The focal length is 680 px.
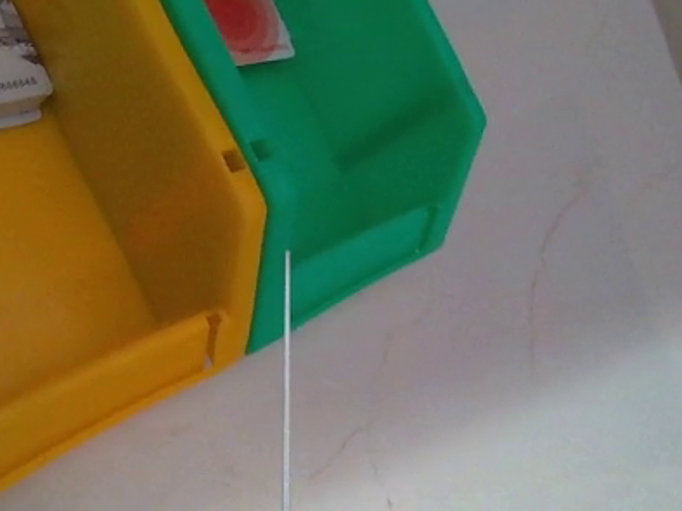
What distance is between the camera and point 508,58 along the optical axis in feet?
1.499

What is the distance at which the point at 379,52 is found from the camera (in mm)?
299

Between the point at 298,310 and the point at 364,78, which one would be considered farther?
the point at 364,78

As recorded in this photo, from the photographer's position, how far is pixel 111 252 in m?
0.246

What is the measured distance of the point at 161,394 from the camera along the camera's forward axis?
21.3cm

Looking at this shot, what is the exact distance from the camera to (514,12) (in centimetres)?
47.9

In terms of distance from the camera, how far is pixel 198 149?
0.201 m

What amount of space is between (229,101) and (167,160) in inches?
1.10

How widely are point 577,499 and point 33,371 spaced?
29.6 cm

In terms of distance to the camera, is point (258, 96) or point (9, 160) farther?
point (258, 96)

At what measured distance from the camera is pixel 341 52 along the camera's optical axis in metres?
0.311

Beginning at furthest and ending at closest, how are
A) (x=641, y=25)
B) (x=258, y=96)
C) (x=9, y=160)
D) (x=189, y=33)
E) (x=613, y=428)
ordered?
(x=641, y=25)
(x=613, y=428)
(x=258, y=96)
(x=9, y=160)
(x=189, y=33)

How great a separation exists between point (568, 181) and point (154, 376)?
33.4 cm

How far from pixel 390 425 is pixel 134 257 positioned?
140mm

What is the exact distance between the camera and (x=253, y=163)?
0.664ft

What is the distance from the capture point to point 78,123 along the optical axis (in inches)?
9.42

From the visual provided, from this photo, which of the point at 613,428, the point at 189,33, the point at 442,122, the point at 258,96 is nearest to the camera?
the point at 189,33

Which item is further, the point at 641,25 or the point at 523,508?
the point at 641,25

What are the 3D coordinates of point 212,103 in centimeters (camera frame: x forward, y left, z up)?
(20.2, 3.8, 4.5)

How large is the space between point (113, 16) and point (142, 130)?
0.034 m

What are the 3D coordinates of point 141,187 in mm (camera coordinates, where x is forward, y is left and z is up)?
(227, 67, 23)

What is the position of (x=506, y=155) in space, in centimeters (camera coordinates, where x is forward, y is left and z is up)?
(42.5, -9.8, 5.9)

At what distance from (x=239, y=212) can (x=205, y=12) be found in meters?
0.063
